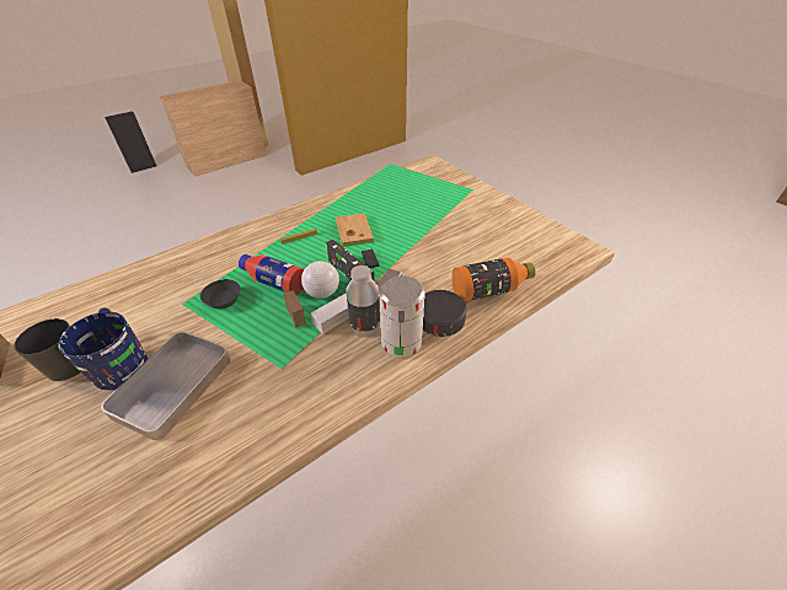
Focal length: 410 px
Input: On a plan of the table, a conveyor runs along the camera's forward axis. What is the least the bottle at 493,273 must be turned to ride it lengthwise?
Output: ~74 deg
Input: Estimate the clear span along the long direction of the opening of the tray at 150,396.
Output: ~6.0 in
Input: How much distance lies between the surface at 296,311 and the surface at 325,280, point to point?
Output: ~2.9 in
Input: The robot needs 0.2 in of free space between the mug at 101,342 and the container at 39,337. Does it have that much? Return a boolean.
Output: true
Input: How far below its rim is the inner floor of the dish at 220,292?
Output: ~0.7 in
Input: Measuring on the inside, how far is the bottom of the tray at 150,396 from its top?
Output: ~0.8 in
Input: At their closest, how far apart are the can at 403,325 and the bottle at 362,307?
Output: ~0.5 in
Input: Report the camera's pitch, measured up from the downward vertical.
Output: ~46 deg
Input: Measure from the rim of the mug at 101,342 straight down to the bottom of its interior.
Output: ~3.2 in
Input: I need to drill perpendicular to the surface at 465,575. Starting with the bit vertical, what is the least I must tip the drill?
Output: ~0 deg
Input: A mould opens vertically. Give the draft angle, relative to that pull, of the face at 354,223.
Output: ~90 deg
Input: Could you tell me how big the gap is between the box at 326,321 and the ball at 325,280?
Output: ~0.7 in
